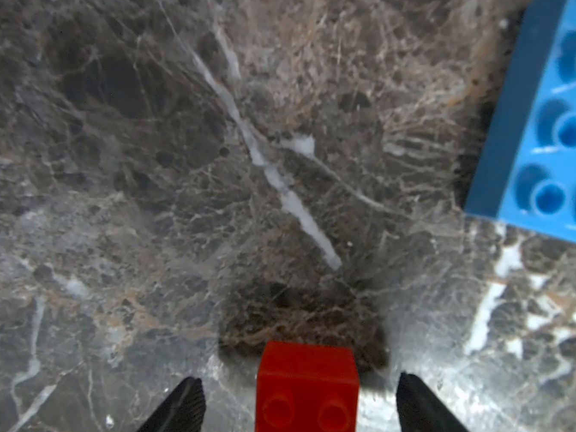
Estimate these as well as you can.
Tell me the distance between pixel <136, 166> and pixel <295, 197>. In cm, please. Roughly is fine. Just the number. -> 6
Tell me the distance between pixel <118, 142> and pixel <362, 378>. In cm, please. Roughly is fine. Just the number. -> 12
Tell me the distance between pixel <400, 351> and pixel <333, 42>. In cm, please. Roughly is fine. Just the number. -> 10
